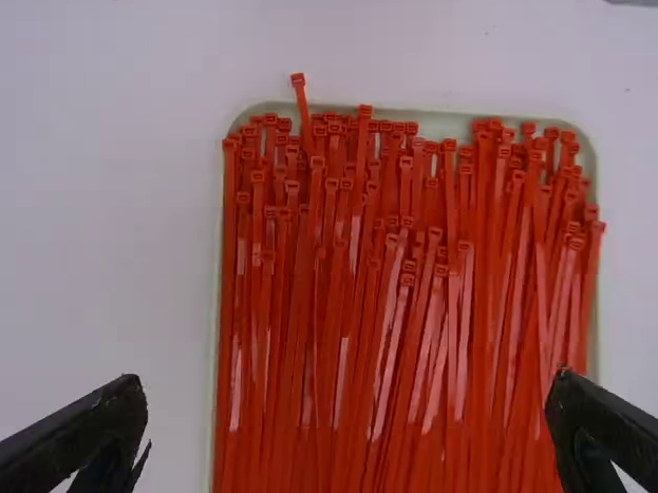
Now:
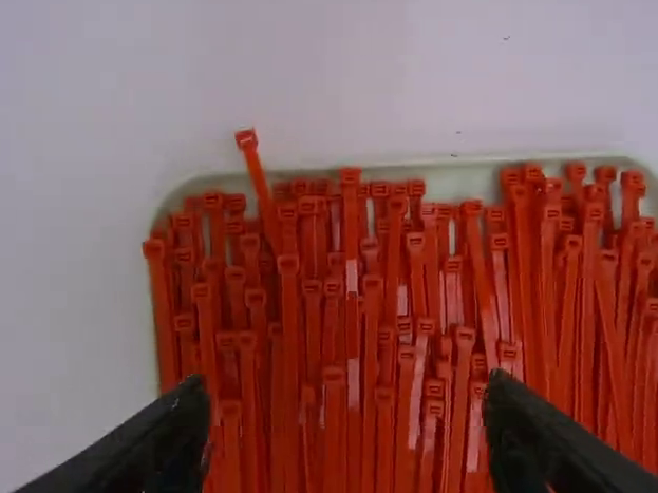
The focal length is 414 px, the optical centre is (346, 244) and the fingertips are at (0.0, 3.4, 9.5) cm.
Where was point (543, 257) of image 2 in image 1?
[495, 183]
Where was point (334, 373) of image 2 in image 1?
[340, 241]
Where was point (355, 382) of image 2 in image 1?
[355, 250]
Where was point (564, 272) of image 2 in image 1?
[510, 196]
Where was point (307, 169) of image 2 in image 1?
[337, 105]
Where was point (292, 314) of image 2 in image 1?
[316, 198]
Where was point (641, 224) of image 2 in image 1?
[570, 169]
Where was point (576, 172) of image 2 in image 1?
[528, 128]
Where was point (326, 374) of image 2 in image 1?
[335, 241]
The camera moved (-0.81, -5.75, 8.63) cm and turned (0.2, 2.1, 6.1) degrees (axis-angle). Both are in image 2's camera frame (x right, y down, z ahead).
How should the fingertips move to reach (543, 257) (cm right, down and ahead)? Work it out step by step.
In image 1: (495, 183)
Lens distortion: small
Without the rotation = (495, 183) rotated by (-0.2, -2.1, -6.1) degrees = (471, 171)
Parallax in y = 171 - 257 = -86 px
Pixels from centre = 171 - 244 = -73 px
Depth = (focal length × move down - pixels from centre × move ahead) / parallax = (414 × (-5.75) - (-73) × 8.63) / (-86) = (-2380.5 - (-629.99)) / (-86) = -1750.51 / (-86) = 20.4 cm
Right of the camera = (x - centre x) × depth / focal length = (543 - 346) × 20.4 / 414 = 9.7 cm
Down from the camera = (y - centre y) × depth / focal length = (257 - 244) × 20.4 / 414 = 0.6 cm
From the fingertips = (right, down, depth) - fingertips = (9.7, 0.6, 20.4) - (0.0, 3.4, 9.5) = (9.7, -2.8, 10.9) cm
If I closed now, would that point be between the fingertips? no
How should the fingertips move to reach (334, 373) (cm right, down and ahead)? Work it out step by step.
In image 1: (340, 241)
Lens distortion: small
Without the rotation = (340, 241) rotated by (-0.2, -2.1, -6.1) degrees = (325, 244)
Parallax in y = 244 - 373 = -129 px
Pixels from centre = 244 - 244 = 0 px
Depth = (focal length × move down - pixels from centre × move ahead) / parallax = (414 × (-5.75) - 0 × 8.63) / (-129) = (-2380.5 - 0) / (-129) = -2380.5 / (-129) = 18.5 cm
Right of the camera = (x - centre x) × depth / focal length = (334 - 346) × 18.5 / 414 = -0.5 cm
Down from the camera = (y - centre y) × depth / focal length = (373 - 244) × 18.5 / 414 = 5.8 cm
From the fingertips = (right, down, depth) - fingertips = (-0.5, 5.8, 18.5) - (0.0, 3.4, 9.5) = (-0.5, 2.4, 9.0) cm
If I closed now, would that point be between the fingertips? no
